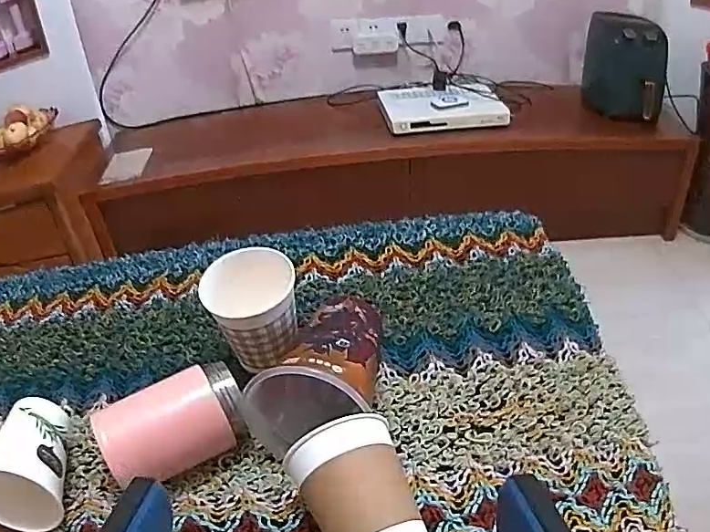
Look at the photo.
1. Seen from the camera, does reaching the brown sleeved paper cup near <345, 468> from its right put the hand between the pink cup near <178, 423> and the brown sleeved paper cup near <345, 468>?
No.
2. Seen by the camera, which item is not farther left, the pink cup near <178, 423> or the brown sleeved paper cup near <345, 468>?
The brown sleeved paper cup.
